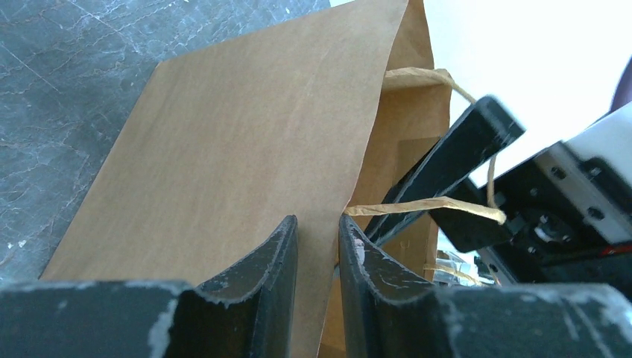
farther of the point at 370,110 and the point at 278,107: The point at 278,107.
farther of the point at 276,41 and the point at 510,235: The point at 276,41.
farther of the point at 336,112 and the point at 82,212: The point at 82,212.
the point at 417,191 depth: 155 mm.
